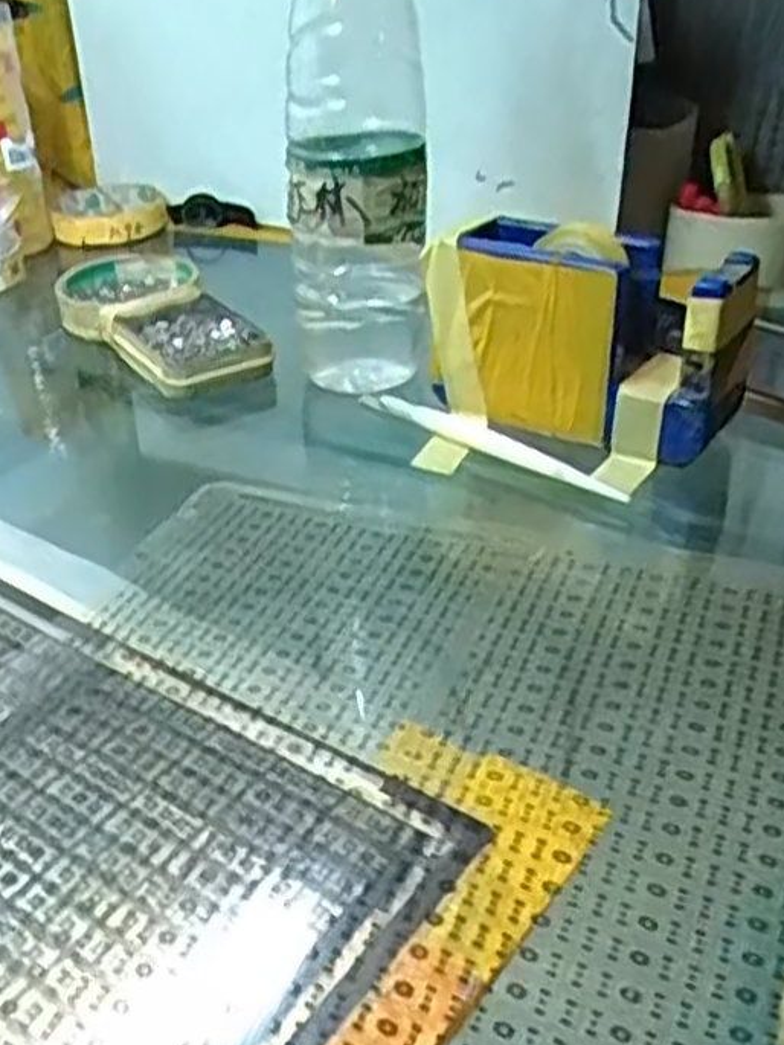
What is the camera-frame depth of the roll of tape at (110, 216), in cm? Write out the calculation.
Edges: (51, 221), (168, 211)
Real size across the view ≈ 8.7 cm
Size in pixels = √((168 − 51)² + (221 − 211)²) = 117 px
Focal length ≈ 1090 px
Depth = focal length × real size ÷ size in pixels = 1090 × 8.7 ÷ 117 = 81.1 cm
